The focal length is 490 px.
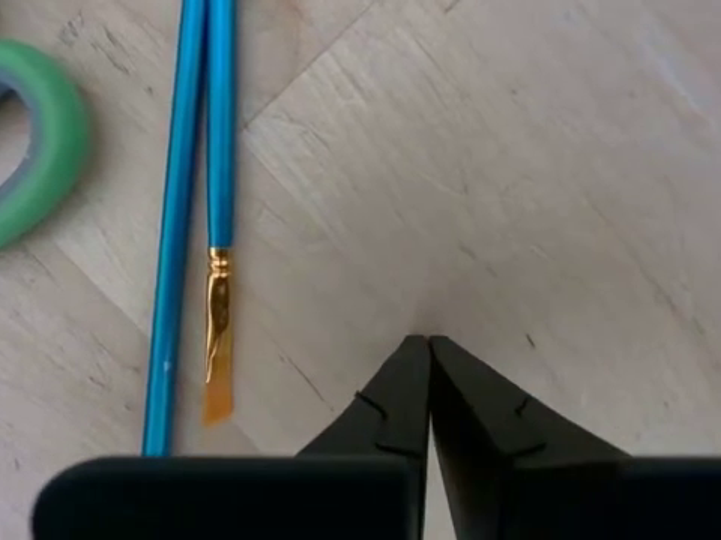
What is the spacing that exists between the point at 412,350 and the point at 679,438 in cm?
6.2

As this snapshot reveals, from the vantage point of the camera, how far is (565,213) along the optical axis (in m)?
0.092

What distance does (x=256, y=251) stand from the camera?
0.321 ft

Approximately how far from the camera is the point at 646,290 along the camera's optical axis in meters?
0.094

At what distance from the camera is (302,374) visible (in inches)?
4.07

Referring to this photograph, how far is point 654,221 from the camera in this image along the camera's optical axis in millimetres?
91

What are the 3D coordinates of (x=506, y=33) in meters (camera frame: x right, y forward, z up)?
(0.026, 0.085, 0.042)

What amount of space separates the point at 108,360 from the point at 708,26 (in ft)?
0.436

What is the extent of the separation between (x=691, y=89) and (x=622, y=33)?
0.054 ft

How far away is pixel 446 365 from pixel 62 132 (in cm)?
8.1

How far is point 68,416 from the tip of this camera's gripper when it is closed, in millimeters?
81

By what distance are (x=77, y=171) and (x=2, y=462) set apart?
7.2 centimetres

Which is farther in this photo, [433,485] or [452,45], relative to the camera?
[433,485]

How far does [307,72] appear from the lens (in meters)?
0.089

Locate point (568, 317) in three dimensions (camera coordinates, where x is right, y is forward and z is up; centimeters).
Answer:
(4.2, 9.7, -1.0)

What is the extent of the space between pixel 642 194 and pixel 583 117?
1.9 cm

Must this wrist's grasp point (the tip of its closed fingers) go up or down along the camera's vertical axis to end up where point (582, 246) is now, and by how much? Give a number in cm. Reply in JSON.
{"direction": "up", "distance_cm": 2.4}

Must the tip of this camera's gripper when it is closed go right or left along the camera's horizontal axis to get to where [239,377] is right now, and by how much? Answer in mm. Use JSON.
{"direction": "left", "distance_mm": 40}

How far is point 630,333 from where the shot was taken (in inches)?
3.81

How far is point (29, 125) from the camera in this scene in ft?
0.308

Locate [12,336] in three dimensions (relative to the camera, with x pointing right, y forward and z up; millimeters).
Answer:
(-74, 106, -14)

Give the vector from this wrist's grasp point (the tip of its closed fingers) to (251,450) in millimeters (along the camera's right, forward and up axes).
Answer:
(-39, 1, -21)

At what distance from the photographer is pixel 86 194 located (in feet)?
0.319
